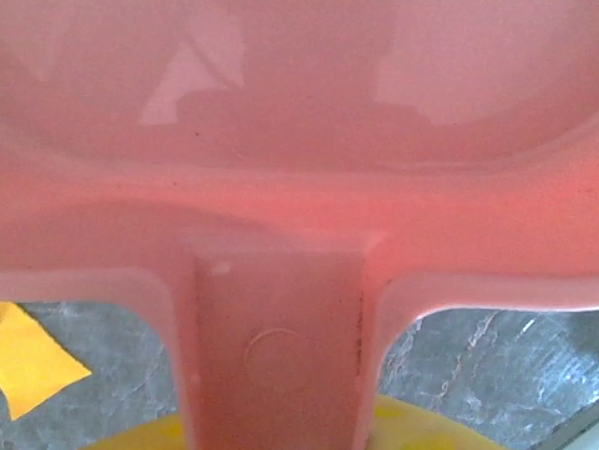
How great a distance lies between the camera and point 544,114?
0.079m

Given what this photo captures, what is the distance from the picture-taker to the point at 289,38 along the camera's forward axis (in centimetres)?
7.4

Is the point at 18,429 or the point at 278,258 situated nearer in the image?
the point at 278,258

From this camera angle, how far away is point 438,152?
80 millimetres

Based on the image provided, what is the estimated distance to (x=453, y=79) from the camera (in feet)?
0.254

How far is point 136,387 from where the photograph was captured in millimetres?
183

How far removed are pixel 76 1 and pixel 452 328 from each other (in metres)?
0.153

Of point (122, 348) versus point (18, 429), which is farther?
point (18, 429)

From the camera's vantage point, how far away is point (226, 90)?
0.076 metres

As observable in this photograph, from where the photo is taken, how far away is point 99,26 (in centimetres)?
7.2

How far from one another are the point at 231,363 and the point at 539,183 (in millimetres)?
52

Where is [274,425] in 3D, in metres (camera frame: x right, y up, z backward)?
(-0.004, -0.028, -0.067)

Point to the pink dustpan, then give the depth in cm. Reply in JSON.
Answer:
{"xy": [277, 124], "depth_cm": 7.8}

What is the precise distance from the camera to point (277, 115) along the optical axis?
0.077 meters

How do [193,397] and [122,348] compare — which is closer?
[193,397]

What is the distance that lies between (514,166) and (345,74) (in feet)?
0.099

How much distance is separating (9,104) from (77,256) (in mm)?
35

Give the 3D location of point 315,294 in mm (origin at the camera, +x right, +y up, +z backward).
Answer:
(2, -9, -62)
